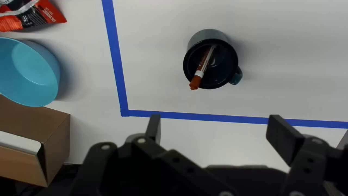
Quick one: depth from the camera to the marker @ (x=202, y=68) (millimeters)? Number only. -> 395
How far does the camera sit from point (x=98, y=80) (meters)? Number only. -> 0.529
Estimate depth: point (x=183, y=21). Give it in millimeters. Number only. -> 429
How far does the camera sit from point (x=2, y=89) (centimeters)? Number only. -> 49.1
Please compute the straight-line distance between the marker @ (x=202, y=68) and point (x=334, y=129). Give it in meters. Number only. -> 0.435
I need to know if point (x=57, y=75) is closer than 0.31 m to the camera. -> No
